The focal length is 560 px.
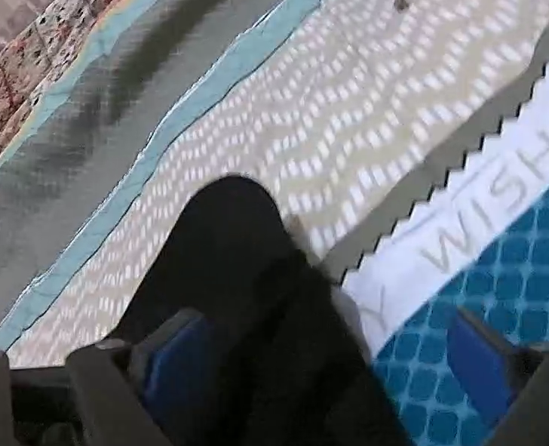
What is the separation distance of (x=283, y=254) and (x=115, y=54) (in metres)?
0.56

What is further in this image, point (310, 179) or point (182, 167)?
point (182, 167)

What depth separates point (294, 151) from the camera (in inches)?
12.14

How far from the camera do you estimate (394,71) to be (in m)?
0.27

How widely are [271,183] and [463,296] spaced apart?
0.521ft

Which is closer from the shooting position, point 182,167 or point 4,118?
point 182,167

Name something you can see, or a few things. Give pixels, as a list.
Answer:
- pants (230,259)

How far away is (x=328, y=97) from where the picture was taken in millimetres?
315

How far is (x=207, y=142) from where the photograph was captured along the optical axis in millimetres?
420

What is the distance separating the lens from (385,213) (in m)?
0.21

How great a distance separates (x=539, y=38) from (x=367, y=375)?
14.8 cm

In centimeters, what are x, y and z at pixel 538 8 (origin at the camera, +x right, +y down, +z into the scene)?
(11.2, -9.1, 20.9)

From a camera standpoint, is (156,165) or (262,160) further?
(156,165)

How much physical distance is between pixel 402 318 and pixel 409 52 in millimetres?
154

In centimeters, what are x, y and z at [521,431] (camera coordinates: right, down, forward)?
(3.1, 2.8, 6.4)

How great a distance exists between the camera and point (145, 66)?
2.147 feet

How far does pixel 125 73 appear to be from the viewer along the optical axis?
66.2 centimetres

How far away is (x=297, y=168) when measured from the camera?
0.29m
